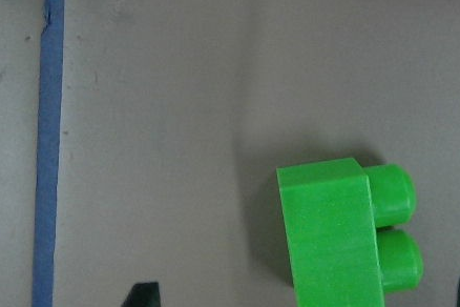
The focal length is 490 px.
Operator: Figure out the three-component gripper-frame offset to the green block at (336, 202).
Robot: 0.6in to the right, 0.7in up, 1.7in forward.
